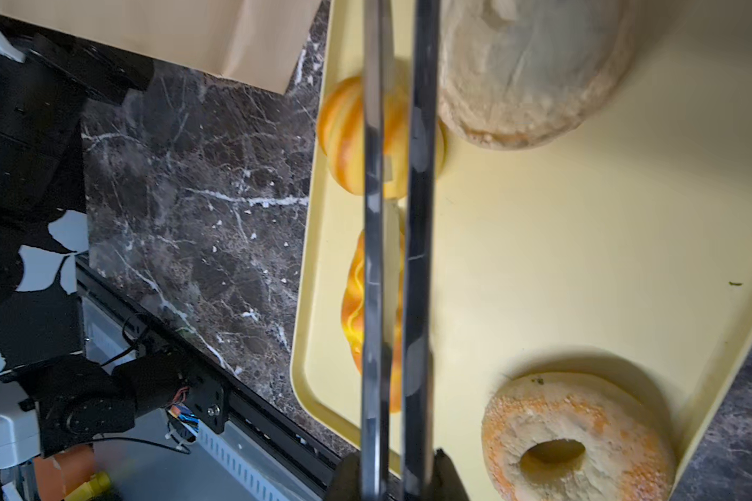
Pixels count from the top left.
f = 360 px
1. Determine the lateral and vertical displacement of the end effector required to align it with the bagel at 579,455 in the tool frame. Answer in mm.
105 millimetres right, then 95 millimetres down.
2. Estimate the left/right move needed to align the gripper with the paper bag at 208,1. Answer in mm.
116 millimetres left.
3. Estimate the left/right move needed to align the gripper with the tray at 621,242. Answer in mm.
121 millimetres right.
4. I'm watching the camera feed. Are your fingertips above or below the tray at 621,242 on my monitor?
Below.
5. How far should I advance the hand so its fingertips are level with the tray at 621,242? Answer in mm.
114 millimetres.
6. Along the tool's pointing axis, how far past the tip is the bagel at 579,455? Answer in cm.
7.4 centimetres.
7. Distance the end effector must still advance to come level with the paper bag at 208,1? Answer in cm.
20.4 centimetres.
